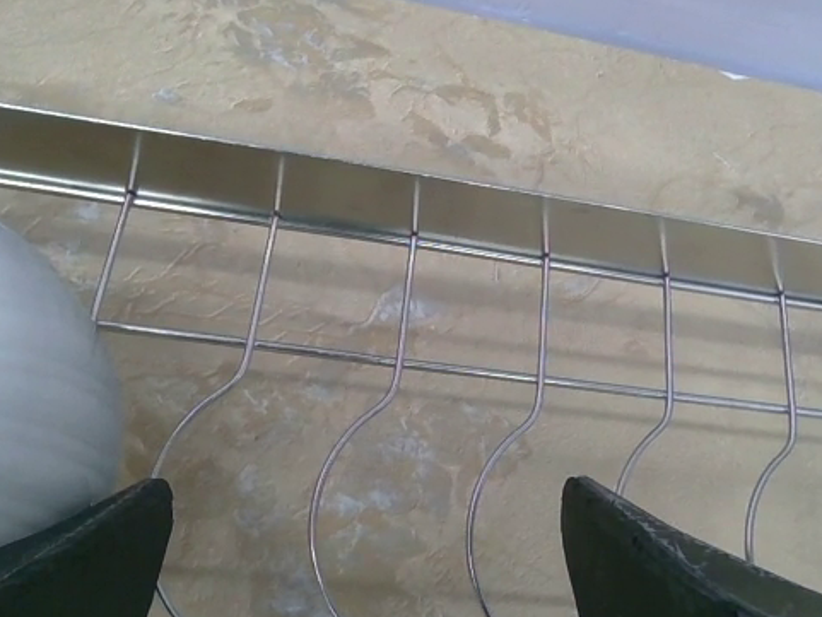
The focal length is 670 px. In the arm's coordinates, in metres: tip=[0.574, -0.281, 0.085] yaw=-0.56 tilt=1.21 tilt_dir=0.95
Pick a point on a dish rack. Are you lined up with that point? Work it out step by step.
Dish rack: pixel (568, 265)
Going straight down, the gripper lands at: (339, 534)
Error right in the picture ≈ 0.076 m
Error up in the picture ≈ 0.093 m
Picture right, in the arm's axes = (cos(yaw), sin(yaw)) = (cos(-0.56), sin(-0.56)) = (0.847, -0.531)
Picture up, in the arm's axes = (-sin(yaw), cos(yaw)) = (0.531, 0.847)
Move = error right × picture right + error up × picture up = 0.076 × (0.847, -0.531) + 0.093 × (0.531, 0.847) = (0.114, 0.038) m
Goal = tip + move = (0.574, -0.281) + (0.114, 0.038) = (0.688, -0.243) m
Distance to move = √(0.114² + 0.038²) = 0.120 m
Lined up (within 0.02 m)? 0.120 ≥ 0.02, so no
